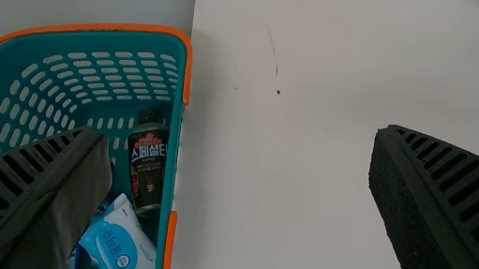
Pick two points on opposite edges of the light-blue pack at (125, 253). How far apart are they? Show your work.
Actual size ~ 7.1 cm
Endpoints: (99, 268), (149, 241)
Size in the image = sqrt((149 - 99)**2 + (268 - 241)**2) = 57 px
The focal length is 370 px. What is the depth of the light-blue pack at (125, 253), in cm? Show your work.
Distance = focal length * actual size / size in the image = 370 * 7.1 / 57 = 46.1 cm
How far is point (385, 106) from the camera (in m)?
0.494
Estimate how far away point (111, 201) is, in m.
0.565
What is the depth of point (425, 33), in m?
0.549
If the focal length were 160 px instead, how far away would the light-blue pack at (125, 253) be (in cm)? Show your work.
Distance = focal length * actual size / size in the image = 160 * 7.1 / 57 = 19.9 cm
